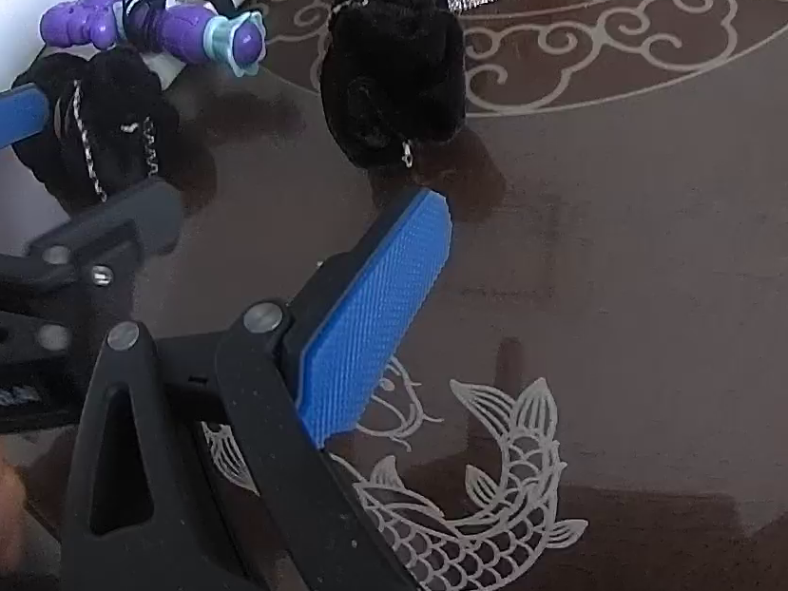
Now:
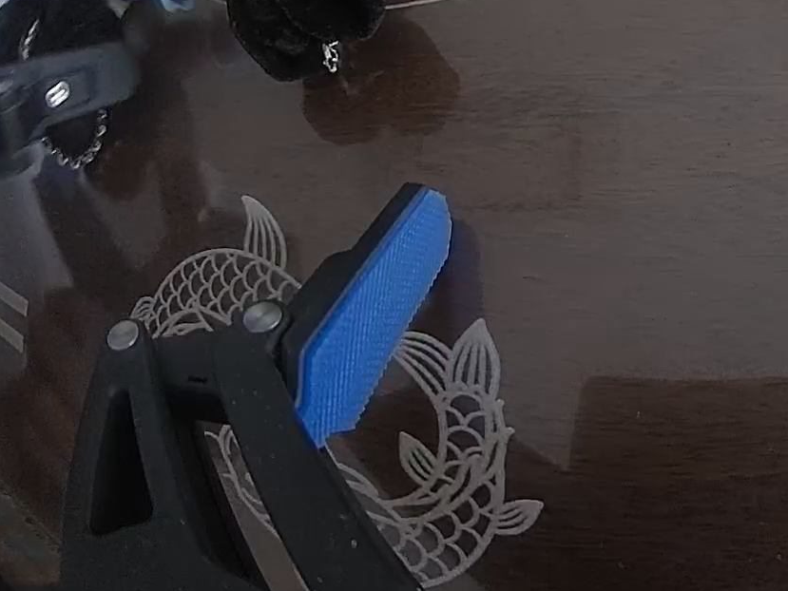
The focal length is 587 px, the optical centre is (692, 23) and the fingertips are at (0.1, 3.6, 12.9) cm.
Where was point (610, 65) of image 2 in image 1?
[649, 184]
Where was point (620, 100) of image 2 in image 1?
[656, 213]
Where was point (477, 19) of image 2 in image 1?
[535, 135]
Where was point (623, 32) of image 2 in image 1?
[659, 158]
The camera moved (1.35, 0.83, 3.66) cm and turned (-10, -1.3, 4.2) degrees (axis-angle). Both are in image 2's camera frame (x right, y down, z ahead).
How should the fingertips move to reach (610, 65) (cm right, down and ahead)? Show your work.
Same point in image 1: (649, 184)
Lens distortion: small
Without the rotation = (649, 184) rotated by (10, 1.3, -4.2) degrees = (671, 80)
Shift in x = 671 - 610 = 61 px
Pixels from centre = 671 - 692 = -21 px
Depth = (focal length × move right - pixels from centre × move ahead) / shift = (587 × 1.35 - (-21) × 3.66) / 61 = (792.45 - (-76.86)) / 61 = 869.31 / 61 = 14.3 cm
Right of the camera = (x - centre x) × depth / focal length = (610 - 692) × 14.3 / 587 = -2.0 cm
Down from the camera = (y - centre y) × depth / focal length = (65 - 23) × 14.3 / 587 = 1.0 cm
Offset = (right, down, depth) - fingertips = (-2.0, 1.0, 14.3) - (0.1, 3.6, 12.9) = (-2.1, -2.6, 1.4) cm
Between the fingers? no
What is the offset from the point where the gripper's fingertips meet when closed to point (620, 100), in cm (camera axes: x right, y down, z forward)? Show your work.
Same point in image 1: (656, 213)
Lens distortion: small
Without the rotation = (656, 213) rotated by (10, 1.3, -4.2) degrees = (680, 106)
Shift in x = 680 - 620 = 60 px
Pixels from centre = 680 - 692 = -12 px
Depth = (focal length × move right - pixels from centre × move ahead) / shift = (587 × 1.35 - (-12) × 3.66) / 60 = (792.45 - (-43.92)) / 60 = 836.37 / 60 = 13.9 cm
Right of the camera = (x - centre x) × depth / focal length = (620 - 692) × 13.9 / 587 = -1.7 cm
Down from the camera = (y - centre y) × depth / focal length = (100 - 23) × 13.9 / 587 = 1.8 cm
Offset = (right, down, depth) - fingertips = (-1.7, 1.8, 13.9) - (0.1, 3.6, 12.9) = (-1.8, -1.8, 1.0) cm
Between the fingers? maybe
